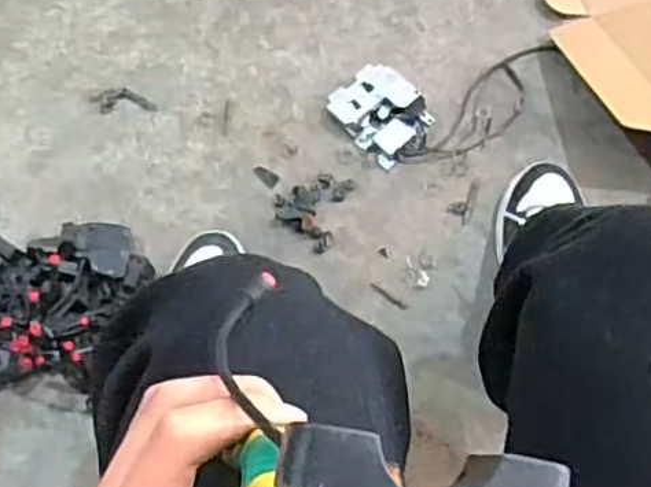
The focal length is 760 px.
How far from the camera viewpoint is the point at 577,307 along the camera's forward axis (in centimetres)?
34.2

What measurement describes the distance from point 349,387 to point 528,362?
0.101 m

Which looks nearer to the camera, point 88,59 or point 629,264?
point 629,264

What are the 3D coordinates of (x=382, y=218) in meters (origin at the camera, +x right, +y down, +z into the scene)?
(0.068, -0.030, 0.919)

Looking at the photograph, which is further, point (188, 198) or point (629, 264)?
point (188, 198)

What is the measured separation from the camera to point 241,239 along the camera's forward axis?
0.912 metres

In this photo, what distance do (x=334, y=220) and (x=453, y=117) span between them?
0.667 ft

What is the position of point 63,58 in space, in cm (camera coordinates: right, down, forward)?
(-34.6, -24.5, 101.0)

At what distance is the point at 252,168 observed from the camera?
0.950 meters

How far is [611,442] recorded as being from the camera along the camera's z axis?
0.327m

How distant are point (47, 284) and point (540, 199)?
1.846 feet

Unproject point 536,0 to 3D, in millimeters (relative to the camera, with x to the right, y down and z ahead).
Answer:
(283, -326, 1031)

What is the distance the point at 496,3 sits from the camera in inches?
40.69

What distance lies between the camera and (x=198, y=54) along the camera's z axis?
1.007 metres

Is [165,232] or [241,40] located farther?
[241,40]

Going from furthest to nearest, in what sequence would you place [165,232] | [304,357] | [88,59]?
[88,59], [165,232], [304,357]

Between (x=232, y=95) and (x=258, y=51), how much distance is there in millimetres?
74

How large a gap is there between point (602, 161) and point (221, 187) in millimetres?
476

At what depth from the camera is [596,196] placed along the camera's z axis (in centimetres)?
95.8

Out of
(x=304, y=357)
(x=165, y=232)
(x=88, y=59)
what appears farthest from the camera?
(x=88, y=59)

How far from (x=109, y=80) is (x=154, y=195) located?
7.11 inches

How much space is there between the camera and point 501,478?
12.9 centimetres

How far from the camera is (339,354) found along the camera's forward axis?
330 mm
